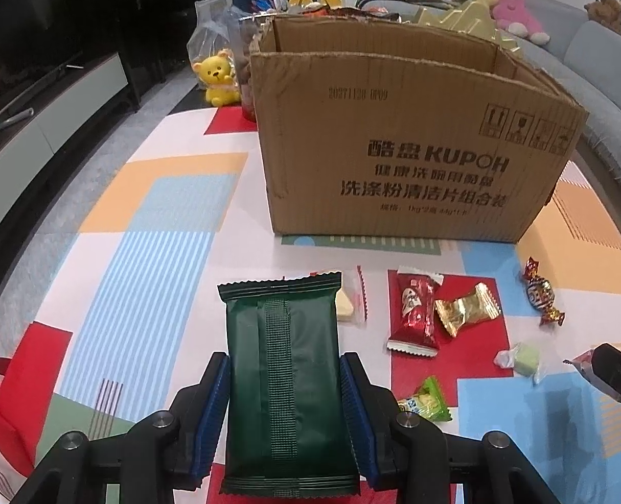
### If I'm looking through this camera, how far away is point (x=298, y=30)? Use centimeters. Tell me briefly.
That's 24.1 centimeters.

### distance camera point (x=204, y=451)
Use centimeters. Tell me briefly.
I'd estimate 6.7 centimeters.

### Any idea how far point (x=478, y=282) is from point (x=298, y=30)? Use centimeters. Tell me briefly.
They're about 27.2 centimeters apart.

### How much distance separates the camera from point (x=408, y=130)? Use centimeters. Tell me briefly.
About 17.6 centimeters from the camera.

### I'm wondering how far point (x=404, y=441) is from point (x=199, y=446). Use centimeters. Tell me briefly.
It's about 5.3 centimeters.

### What depth does the camera see point (x=199, y=446) at? Use centimeters. Tell me briefly.
Somewhere near 6.4 centimeters.

### Which of point (x=404, y=441) and point (x=478, y=282) is the camera farther from? Tell me briefly.
Point (x=478, y=282), by depth.

### Need depth of point (x=139, y=219) from the camera. Use centimeters. Tell me briefly.
Estimated at 28.5 centimeters.

